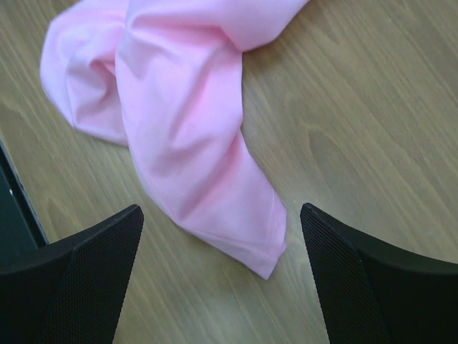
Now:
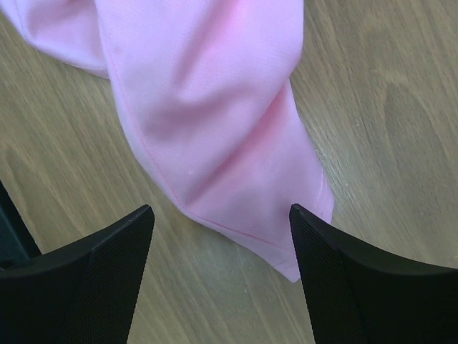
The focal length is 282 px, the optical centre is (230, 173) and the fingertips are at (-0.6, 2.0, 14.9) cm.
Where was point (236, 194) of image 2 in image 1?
[214, 209]
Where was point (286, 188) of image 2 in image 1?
[248, 204]
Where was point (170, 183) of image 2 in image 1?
[168, 203]
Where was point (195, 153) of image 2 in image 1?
[183, 181]
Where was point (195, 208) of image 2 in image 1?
[186, 221]
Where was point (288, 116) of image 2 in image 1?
[242, 156]
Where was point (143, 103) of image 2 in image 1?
[149, 152]
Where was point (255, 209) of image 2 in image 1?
[228, 219]
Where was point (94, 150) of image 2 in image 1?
[112, 196]
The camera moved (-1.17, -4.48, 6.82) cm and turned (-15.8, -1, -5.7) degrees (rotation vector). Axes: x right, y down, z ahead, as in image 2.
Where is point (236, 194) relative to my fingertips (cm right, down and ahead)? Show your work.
Match in image 1: (214, 209)
Lens distortion: small
Without the rotation = (214, 209) rotated by (15.8, 1, 5.7) degrees = (219, 129)
Disparity in y = 129 − 194 = -65 px
Pixels from centre = 129 − 173 = -44 px
Depth = (focal length × move down − pixels from centre × move ahead) ÷ disparity = (282 × (-4.48) − (-44) × 6.82) ÷ (-65) = (-1263.36 − (-300.08)) ÷ (-65) = -963.28 ÷ (-65) = 14.8 cm
Right of the camera = (x − centre x) × depth ÷ focal length = (236 − 230) × 14.8 ÷ 282 = 0.3 cm
Down from the camera = (y − centre y) × depth ÷ focal length = (194 − 173) × 14.8 ÷ 282 = 1.1 cm
Offset = (right, down, depth) − fingertips = (0.3, 1.1, 14.8) − (-0.6, 2.0, 14.9) = (0.9, -0.9, -0.1) cm
Would closing now pinch that exact spot? maybe
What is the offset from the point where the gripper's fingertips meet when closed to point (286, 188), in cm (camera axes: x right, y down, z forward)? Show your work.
Match in image 1: (248, 204)
Lens distortion: small
Without the rotation = (248, 204) rotated by (15.8, 1, 5.7) degrees = (254, 128)
Disparity in y = 128 − 188 = -60 px
Pixels from centre = 128 − 173 = -45 px
Depth = (focal length × move down − pixels from centre × move ahead) ÷ disparity = (282 × (-4.48) − (-45) × 6.82) ÷ (-60) = (-1263.36 − (-306.9)) ÷ (-60) = -956.46 ÷ (-60) = 15.9 cm
Right of the camera = (x − centre x) × depth ÷ focal length = (286 − 230) × 15.9 ÷ 282 = 3.2 cm
Down from the camera = (y − centre y) × depth ÷ focal length = (188 − 173) × 15.9 ÷ 282 = 0.8 cm
Offset = (right, down, depth) − fingertips = (3.2, 0.8, 15.9) − (-0.6, 2.0, 14.9) = (3.8, -1.2, 1.0) cm
Would closing now pinch that exact spot? maybe
